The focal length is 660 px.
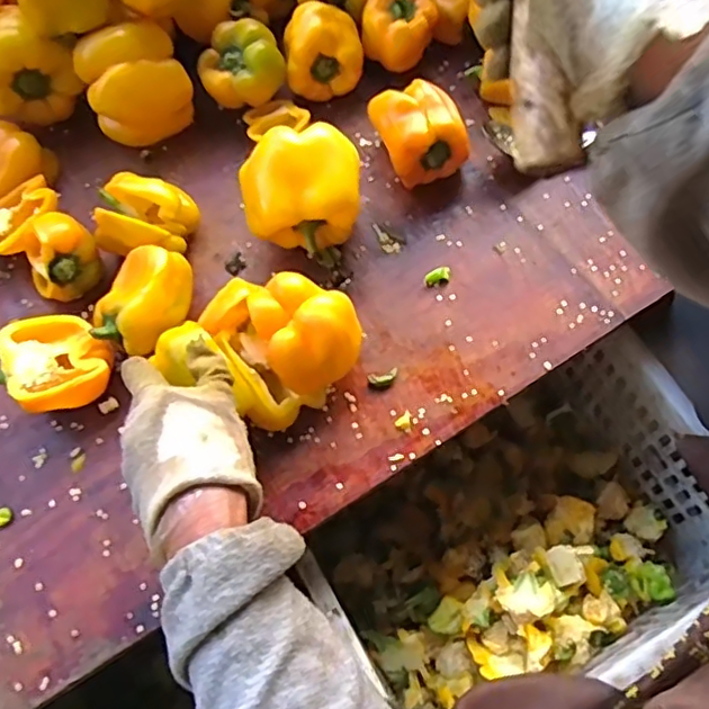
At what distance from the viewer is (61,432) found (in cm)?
52.4

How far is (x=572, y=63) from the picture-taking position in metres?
0.27

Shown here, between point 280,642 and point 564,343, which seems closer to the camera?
point 280,642

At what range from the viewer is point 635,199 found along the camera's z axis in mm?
277

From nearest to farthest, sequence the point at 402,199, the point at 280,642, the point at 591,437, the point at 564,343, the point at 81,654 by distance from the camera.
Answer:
the point at 280,642
the point at 81,654
the point at 564,343
the point at 402,199
the point at 591,437

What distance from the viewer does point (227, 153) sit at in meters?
0.63

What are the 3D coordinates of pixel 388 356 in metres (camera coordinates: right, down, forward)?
(0.028, 0.001, 0.540)

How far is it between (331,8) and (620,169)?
429 mm

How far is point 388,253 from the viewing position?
0.58 metres

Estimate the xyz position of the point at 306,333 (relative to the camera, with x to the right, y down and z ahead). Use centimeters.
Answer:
(-3.4, -1.5, 46.9)

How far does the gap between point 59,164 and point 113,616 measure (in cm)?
42.3

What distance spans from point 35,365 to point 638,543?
580 millimetres

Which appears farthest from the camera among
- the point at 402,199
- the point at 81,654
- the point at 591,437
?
the point at 591,437

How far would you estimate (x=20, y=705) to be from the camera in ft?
1.46

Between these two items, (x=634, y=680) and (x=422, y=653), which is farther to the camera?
(x=422, y=653)

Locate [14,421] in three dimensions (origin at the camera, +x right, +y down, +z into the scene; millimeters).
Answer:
(-272, 53, 529)

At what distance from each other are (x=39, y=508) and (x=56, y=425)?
6.5cm

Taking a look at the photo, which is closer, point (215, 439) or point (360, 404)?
point (215, 439)

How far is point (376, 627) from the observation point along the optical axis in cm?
60.6

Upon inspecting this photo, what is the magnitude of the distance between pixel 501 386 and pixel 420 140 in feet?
0.70

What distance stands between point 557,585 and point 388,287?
0.30 m

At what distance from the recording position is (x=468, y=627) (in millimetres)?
582

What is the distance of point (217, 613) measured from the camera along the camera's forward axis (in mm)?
322
